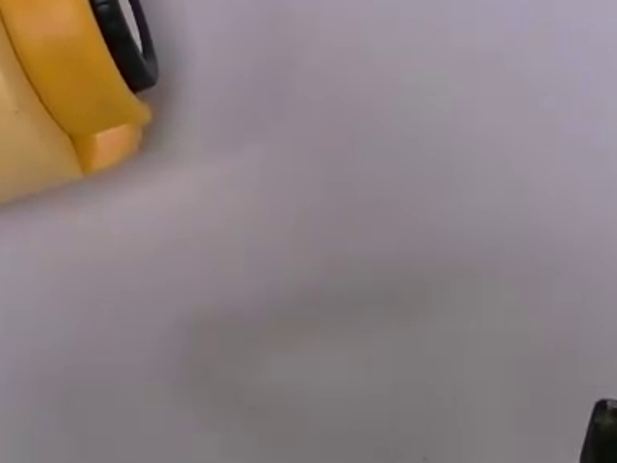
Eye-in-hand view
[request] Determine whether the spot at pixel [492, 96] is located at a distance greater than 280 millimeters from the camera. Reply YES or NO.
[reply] NO
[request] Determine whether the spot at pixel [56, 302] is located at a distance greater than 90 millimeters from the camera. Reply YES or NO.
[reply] YES
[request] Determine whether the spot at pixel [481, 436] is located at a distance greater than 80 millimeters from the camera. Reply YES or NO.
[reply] YES
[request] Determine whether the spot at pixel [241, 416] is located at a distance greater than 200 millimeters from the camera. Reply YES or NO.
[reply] NO
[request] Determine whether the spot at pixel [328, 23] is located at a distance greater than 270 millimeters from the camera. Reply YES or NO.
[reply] NO
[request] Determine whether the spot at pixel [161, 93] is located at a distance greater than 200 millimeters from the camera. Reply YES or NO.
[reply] NO
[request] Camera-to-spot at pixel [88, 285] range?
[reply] roughly 121 millimeters
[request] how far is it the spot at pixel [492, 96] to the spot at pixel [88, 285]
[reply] roughly 85 millimeters
